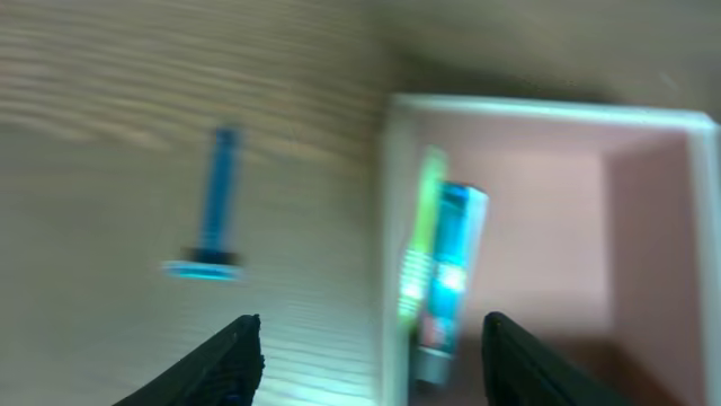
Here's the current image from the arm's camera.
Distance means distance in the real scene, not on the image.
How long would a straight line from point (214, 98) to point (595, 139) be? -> 0.286 m
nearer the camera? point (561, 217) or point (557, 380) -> Point (557, 380)
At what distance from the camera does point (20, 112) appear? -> 0.273 m
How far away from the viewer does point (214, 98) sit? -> 0.286 m
